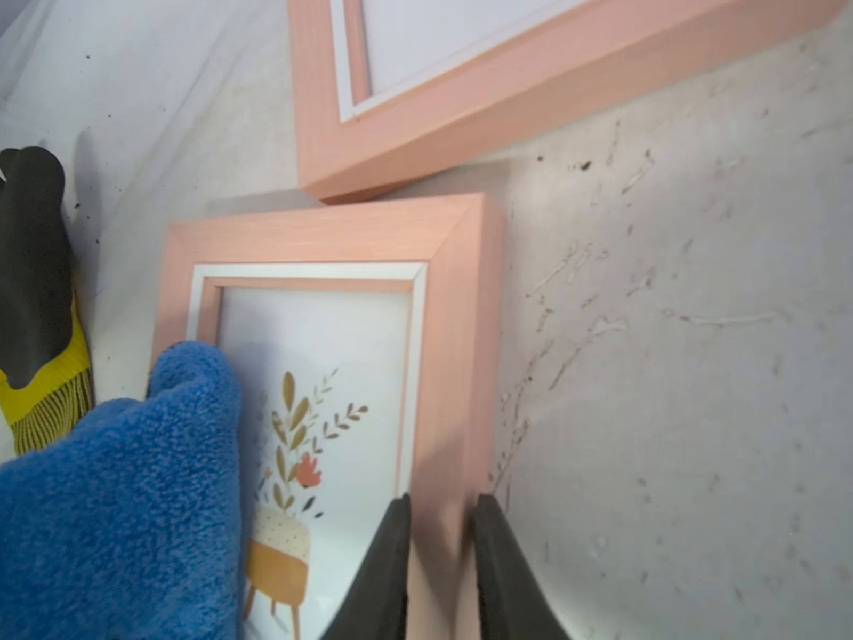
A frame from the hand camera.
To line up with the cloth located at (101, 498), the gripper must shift left.
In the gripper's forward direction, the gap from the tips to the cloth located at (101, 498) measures 0.4 inches.
